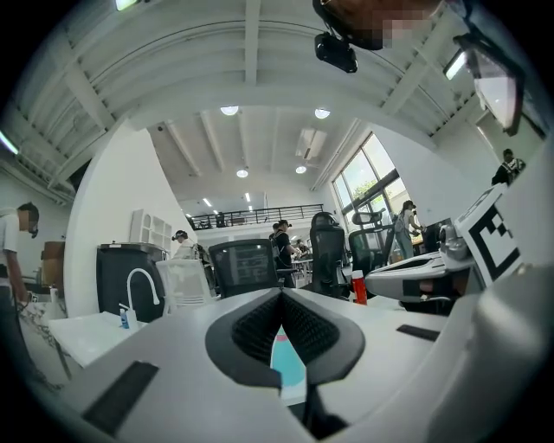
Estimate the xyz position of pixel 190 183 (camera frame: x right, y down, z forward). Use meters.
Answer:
(-4.591, -2.067, 5.909)

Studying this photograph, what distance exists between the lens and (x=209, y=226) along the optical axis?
5672 millimetres

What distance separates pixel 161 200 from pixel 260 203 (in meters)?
4.49

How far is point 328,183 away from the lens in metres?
5.84

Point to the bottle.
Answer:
[286,364]

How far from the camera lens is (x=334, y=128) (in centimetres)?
401.0

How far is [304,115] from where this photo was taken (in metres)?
3.72

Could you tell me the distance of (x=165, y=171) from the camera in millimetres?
4966

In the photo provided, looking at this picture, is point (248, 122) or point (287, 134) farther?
point (287, 134)

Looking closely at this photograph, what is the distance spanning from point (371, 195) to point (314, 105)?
157.68 inches

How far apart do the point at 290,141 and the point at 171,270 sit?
220.49 inches

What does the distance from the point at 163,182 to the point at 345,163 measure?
6.18m

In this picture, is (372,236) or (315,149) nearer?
(372,236)

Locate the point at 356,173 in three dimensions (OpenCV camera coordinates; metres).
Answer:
(3.008, -1.949, 4.482)

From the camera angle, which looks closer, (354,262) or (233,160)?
(354,262)

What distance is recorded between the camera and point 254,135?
4.54 meters

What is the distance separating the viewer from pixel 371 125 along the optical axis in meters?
2.98

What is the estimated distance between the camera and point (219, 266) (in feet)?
2.94
